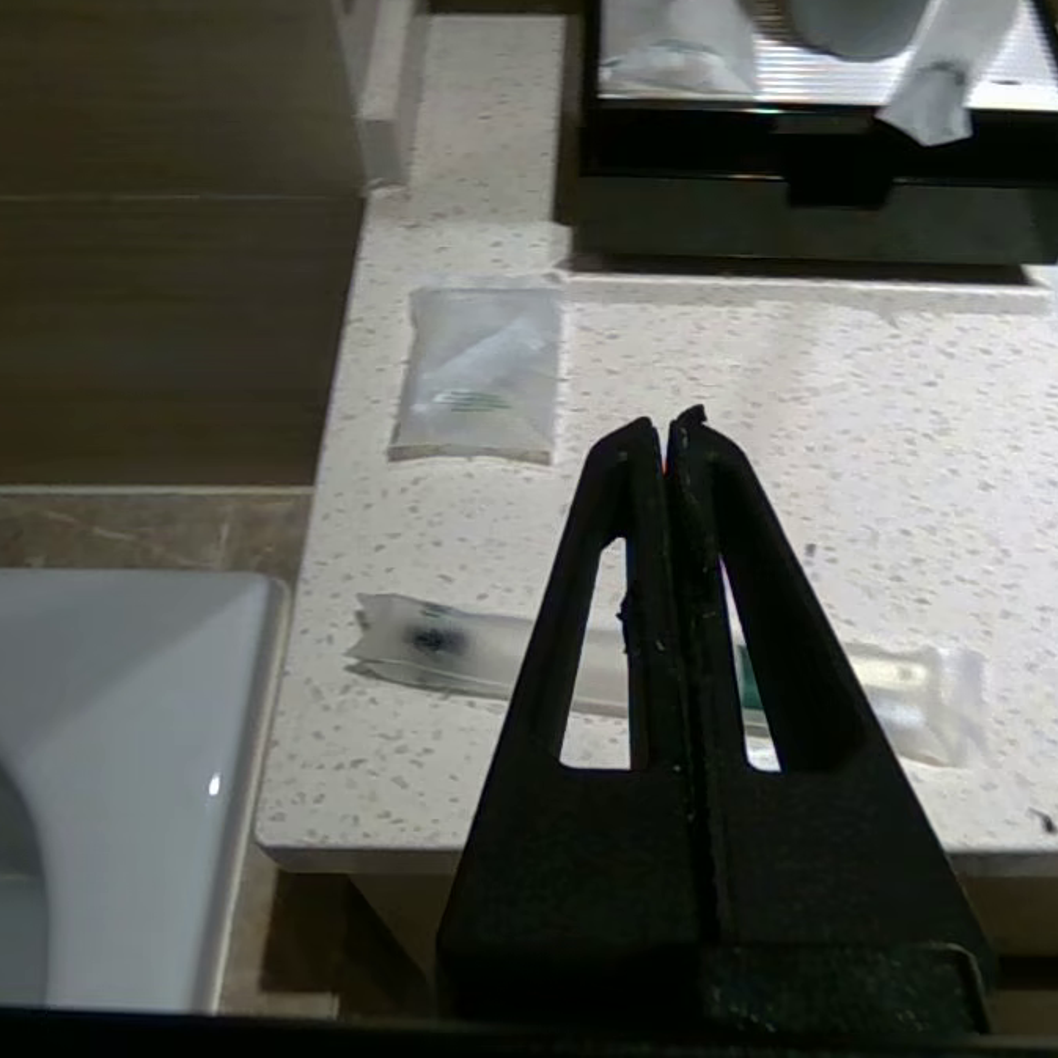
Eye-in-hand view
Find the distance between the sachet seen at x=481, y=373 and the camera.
40.4 centimeters
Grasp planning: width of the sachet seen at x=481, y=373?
6.1 centimeters
